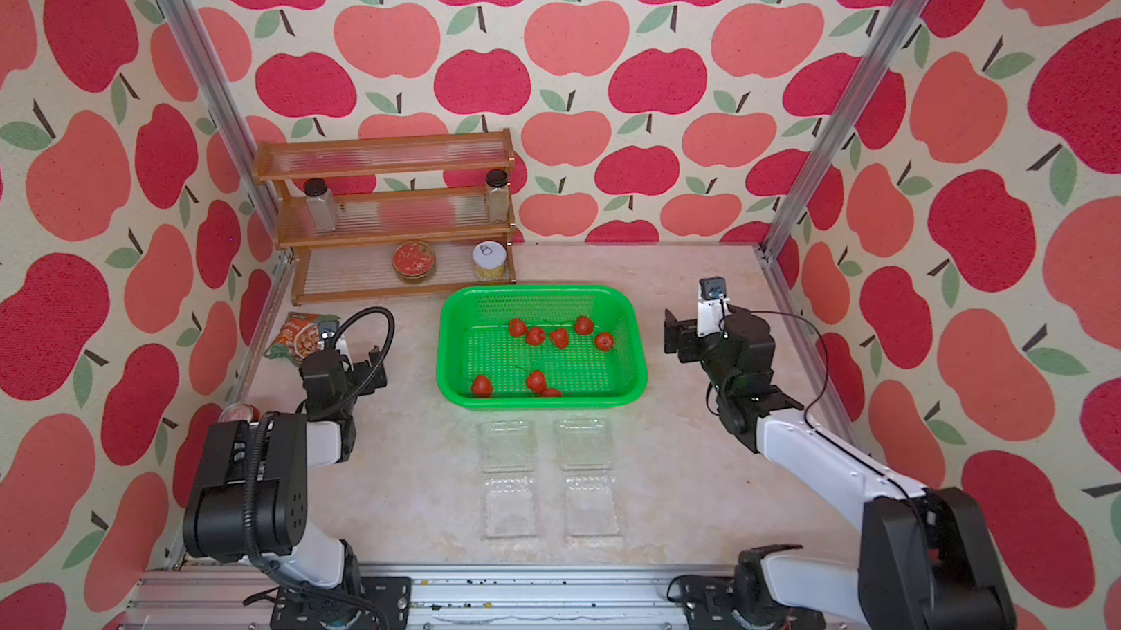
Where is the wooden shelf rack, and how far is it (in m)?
(360, 218), 1.168 m
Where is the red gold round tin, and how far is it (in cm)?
(414, 261), 113.8 cm
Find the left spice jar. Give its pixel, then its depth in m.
(317, 192), 0.983 m
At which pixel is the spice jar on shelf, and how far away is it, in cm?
(497, 188), 100.2 cm
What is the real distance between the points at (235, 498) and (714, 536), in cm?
71.7
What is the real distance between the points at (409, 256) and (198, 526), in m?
0.762
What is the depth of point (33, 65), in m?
0.586
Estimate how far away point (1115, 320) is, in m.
0.559
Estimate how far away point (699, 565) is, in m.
0.806
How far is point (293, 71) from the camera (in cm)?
94.7
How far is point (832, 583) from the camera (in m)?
0.532
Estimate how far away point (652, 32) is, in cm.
90.4
